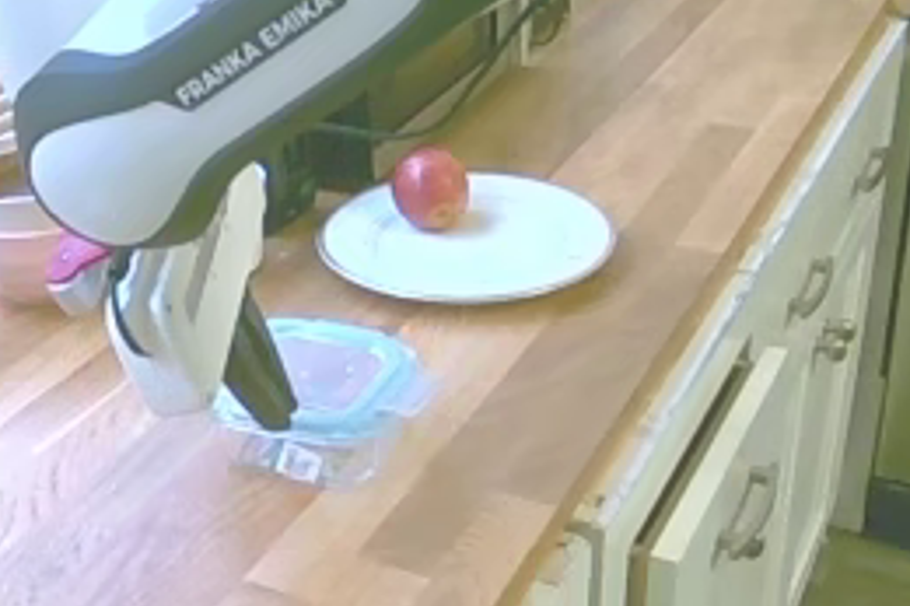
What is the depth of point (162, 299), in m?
0.71
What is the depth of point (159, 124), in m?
0.55
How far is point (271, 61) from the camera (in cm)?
52.1
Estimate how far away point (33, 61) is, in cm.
67.0
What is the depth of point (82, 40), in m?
0.60
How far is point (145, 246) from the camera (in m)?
0.60
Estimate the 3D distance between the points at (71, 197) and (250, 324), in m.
0.26
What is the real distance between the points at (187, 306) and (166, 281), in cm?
2.8
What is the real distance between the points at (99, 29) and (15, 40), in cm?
8.4
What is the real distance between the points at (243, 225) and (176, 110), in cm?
27.9
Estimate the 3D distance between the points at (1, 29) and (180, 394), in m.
0.21
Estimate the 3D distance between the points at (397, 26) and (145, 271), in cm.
26.2
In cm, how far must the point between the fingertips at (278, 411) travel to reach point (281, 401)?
2.1
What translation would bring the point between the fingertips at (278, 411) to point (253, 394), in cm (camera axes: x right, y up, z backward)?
-1.5, 1.3, 2.4
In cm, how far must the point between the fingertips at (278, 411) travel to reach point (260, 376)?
4.7
